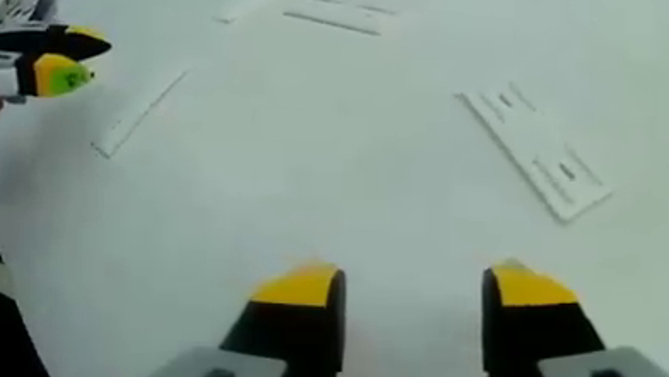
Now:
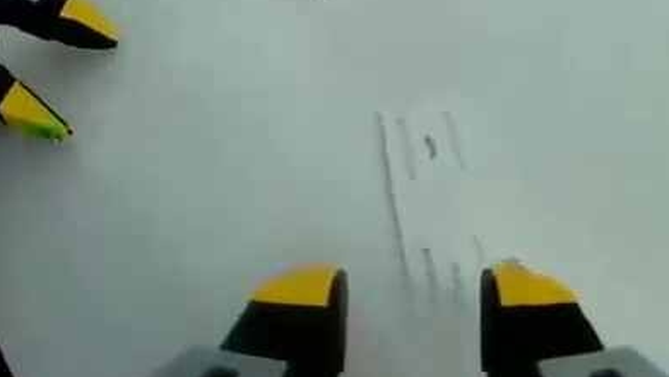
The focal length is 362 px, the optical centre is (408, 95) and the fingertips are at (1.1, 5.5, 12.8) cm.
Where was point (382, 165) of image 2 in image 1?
[477, 119]
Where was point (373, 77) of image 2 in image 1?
[444, 73]
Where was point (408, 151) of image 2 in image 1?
[493, 107]
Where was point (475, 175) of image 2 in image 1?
[547, 114]
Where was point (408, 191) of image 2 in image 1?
[504, 129]
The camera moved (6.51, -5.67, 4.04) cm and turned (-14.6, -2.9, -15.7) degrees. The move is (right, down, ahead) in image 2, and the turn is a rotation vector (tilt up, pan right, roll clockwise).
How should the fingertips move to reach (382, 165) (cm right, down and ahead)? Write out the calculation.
Match in image 1: (477, 119)
Lens distortion: small
With the camera's turn undone = (477, 119) rotated by (14.6, 2.9, 15.7) degrees = (500, 48)
Parallax in x = 500 - 382 = 118 px
Pixels from centre = 500 - 408 = 92 px
Depth = (focal length * move right - pixels from centre * move ahead) / parallax = (362 * 6.51 - 92 * 4.04) / 118 = (2356.62 - 371.68) / 118 = 1984.94 / 118 = 16.8 cm
Right of the camera = (x - centre x) * depth / focal length = (382 - 408) * 16.8 / 362 = -1.2 cm
Down from the camera = (y - centre y) * depth / focal length = (165 - 95) * 16.8 / 362 = 3.2 cm
From the fingertips = (right, down, depth) - fingertips = (-1.2, 3.2, 16.8) - (1.1, 5.5, 12.8) = (-2.3, -2.3, 4.0) cm
Would closing now pinch that exact spot? no
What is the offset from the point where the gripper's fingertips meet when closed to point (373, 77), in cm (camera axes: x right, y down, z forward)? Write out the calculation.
Match in image 1: (444, 73)
Lens distortion: small
With the camera's turn undone = (444, 73) rotated by (14.6, 2.9, 15.7) degrees = (482, -8)
Parallax in x = 482 - 373 = 109 px
Pixels from centre = 482 - 408 = 74 px
Depth = (focal length * move right - pixels from centre * move ahead) / parallax = (362 * 6.51 - 74 * 4.04) / 109 = (2356.62 - 298.96) / 109 = 2057.66 / 109 = 18.9 cm
Right of the camera = (x - centre x) * depth / focal length = (373 - 408) * 18.9 / 362 = -1.8 cm
Down from the camera = (y - centre y) * depth / focal length = (77 - 95) * 18.9 / 362 = -0.9 cm
From the fingertips = (right, down, depth) - fingertips = (-1.8, -0.9, 18.9) - (1.1, 5.5, 12.8) = (-2.9, -6.4, 6.1) cm
Would closing now pinch that exact spot? no
